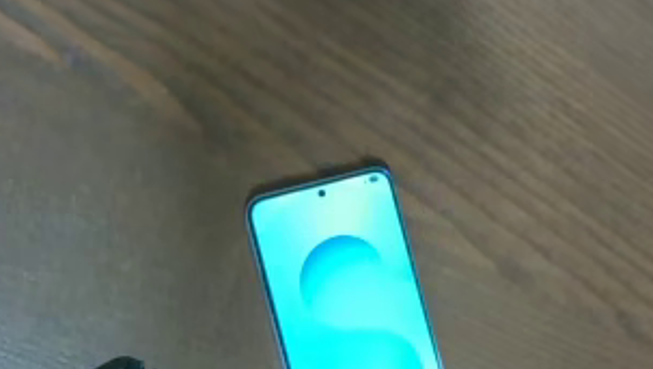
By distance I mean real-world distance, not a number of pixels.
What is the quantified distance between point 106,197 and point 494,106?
19.3 cm

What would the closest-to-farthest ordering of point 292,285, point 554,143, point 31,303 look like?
1. point 31,303
2. point 292,285
3. point 554,143

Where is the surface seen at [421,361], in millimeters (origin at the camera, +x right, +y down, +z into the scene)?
(45, 83, 329)

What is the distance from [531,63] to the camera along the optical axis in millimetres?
377

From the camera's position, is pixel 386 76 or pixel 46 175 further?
pixel 386 76

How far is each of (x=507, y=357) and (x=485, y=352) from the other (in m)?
0.013

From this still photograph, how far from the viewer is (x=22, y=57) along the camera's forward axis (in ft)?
1.008

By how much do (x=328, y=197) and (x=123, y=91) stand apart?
0.321ft

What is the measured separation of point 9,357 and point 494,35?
267mm

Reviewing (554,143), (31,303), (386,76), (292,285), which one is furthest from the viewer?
(554,143)

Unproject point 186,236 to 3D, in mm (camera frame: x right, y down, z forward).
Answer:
(-57, 22, 316)

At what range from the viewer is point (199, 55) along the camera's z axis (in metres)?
0.327

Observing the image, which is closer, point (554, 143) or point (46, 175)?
point (46, 175)

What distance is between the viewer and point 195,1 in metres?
0.329

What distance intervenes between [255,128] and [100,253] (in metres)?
0.082

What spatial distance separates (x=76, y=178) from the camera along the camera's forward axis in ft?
1.008

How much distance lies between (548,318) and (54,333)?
0.752ft

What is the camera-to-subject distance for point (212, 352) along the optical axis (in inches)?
12.33

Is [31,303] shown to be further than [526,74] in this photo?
No

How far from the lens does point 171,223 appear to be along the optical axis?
1.033 feet

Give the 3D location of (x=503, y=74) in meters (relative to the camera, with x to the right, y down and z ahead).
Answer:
(0.096, -0.060, 0.371)

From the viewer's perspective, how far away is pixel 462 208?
354mm

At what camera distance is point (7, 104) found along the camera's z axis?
0.304 metres
